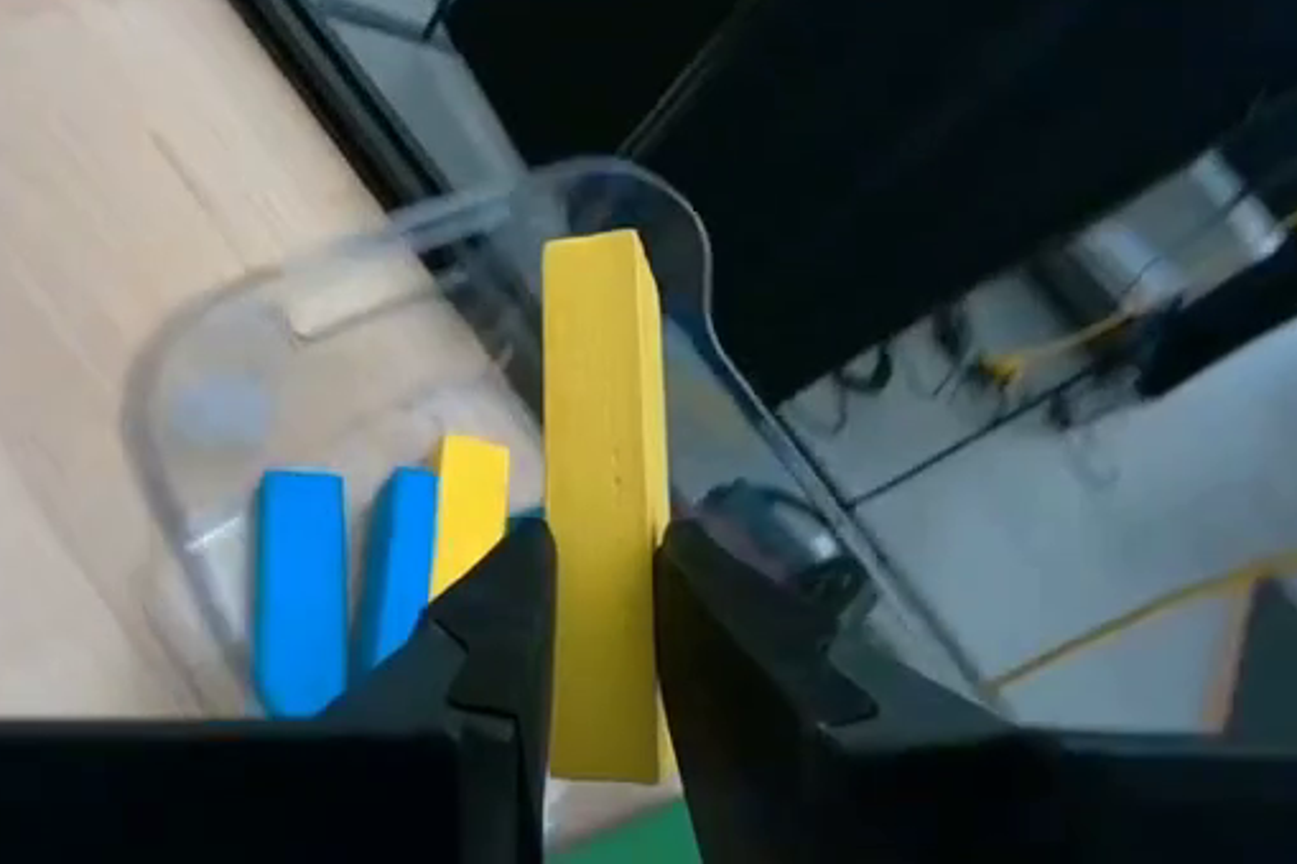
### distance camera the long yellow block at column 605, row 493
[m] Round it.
0.11 m

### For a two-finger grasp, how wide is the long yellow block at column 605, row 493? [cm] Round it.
2 cm

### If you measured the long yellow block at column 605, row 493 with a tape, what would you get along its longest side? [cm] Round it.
8 cm

